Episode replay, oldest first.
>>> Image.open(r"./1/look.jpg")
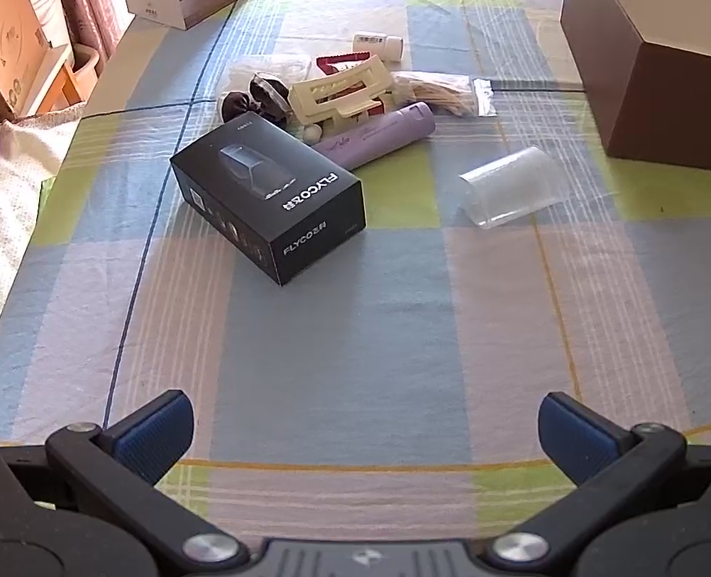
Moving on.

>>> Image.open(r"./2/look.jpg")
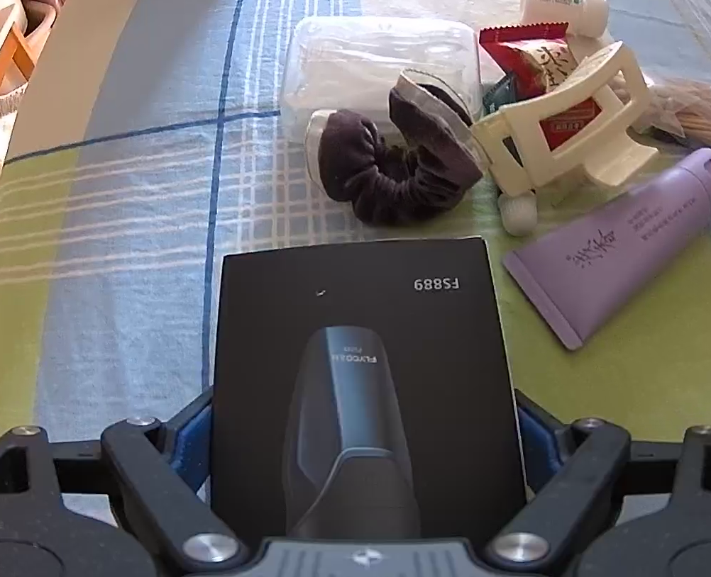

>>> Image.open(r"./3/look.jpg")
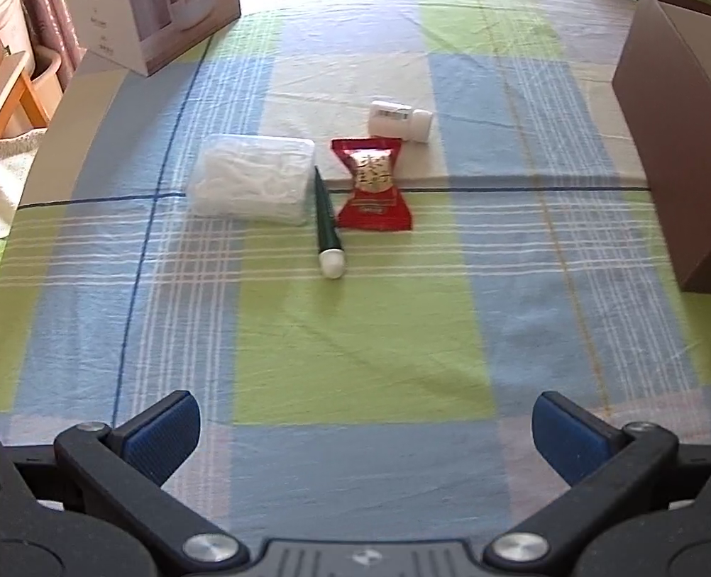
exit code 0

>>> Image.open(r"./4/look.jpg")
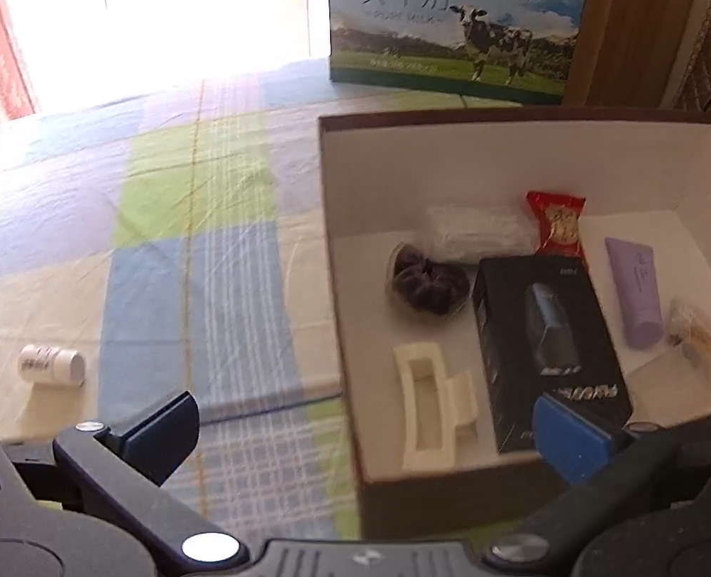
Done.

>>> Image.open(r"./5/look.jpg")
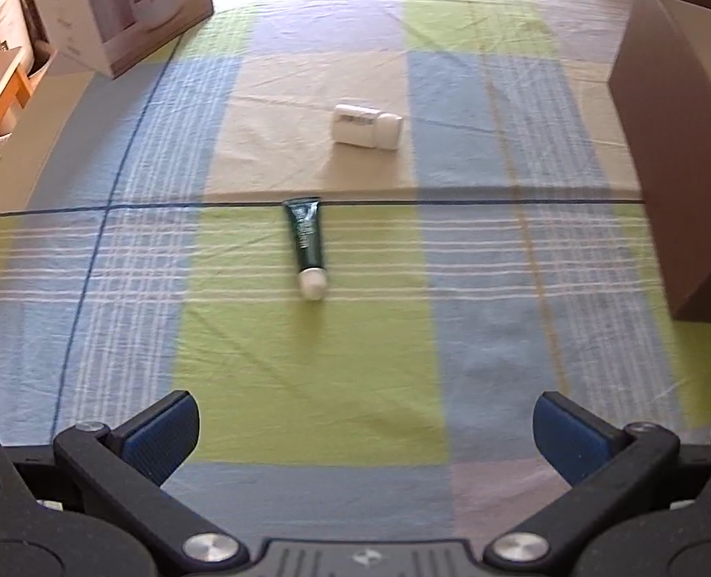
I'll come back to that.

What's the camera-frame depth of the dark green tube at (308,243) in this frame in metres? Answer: ~0.319 meters
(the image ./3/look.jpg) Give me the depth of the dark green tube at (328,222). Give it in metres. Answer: ~0.337 meters
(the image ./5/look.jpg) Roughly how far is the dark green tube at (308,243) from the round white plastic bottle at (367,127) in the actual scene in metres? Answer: ~0.093 meters
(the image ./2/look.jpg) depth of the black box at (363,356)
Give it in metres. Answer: ~0.125 meters
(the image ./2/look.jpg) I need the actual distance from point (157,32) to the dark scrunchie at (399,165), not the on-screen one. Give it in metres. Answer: ~0.185 meters
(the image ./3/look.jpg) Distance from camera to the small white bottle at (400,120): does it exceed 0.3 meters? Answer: yes
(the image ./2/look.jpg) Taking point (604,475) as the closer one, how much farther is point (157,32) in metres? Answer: ~0.190 meters
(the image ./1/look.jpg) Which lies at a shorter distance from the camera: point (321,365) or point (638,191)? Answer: point (321,365)
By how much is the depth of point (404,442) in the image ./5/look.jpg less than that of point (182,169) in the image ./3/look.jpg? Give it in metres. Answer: 0.120 meters
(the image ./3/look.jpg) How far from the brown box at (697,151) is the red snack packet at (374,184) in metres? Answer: ~0.227 meters
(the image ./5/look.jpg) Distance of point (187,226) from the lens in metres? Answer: ~0.332 meters
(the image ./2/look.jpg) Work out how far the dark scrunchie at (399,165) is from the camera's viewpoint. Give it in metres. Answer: ~0.187 meters
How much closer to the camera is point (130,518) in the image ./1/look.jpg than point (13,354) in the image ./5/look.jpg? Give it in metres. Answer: 0.213 meters
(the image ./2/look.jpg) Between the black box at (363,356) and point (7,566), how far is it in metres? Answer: ~0.091 meters
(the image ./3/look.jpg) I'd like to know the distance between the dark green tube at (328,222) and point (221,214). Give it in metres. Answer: ~0.077 meters
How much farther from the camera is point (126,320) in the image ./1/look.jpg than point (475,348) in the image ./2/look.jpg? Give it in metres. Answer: 0.209 meters
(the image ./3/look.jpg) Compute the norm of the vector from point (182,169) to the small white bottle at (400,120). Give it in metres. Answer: ~0.167 meters
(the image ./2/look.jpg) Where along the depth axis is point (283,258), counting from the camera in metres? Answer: ~0.144 meters
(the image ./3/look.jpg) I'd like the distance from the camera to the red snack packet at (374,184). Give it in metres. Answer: ~0.344 meters
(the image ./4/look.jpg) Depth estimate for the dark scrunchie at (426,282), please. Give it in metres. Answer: ~0.347 meters
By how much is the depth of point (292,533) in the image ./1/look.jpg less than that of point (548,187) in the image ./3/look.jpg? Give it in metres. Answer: 0.121 meters
